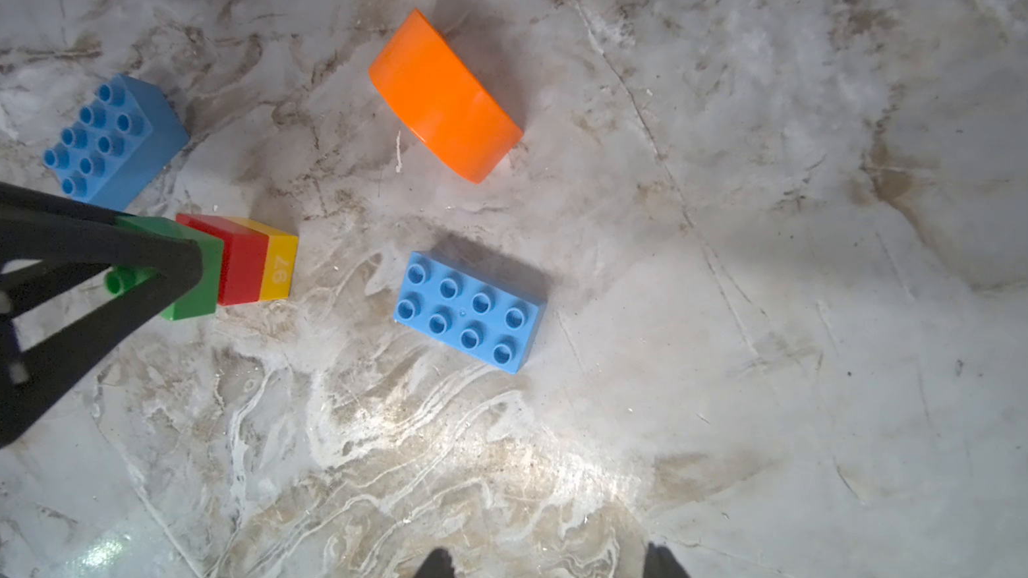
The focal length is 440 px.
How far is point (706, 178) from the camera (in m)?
0.192
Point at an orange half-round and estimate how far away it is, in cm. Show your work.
Pixel: (428, 86)
Edges: (410, 128), (472, 74)
Apparent span = sqrt((472 - 410)^2 + (128 - 74)^2) = 82 px
Actual span ≈ 3.1 cm
Depth = focal length * actual span / apparent span = 440 * 3.1 / 82 = 16.6 cm
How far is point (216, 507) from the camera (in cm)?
26.6
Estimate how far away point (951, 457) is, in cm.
18.9
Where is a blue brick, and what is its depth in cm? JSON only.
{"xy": [124, 138], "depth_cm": 22.2}
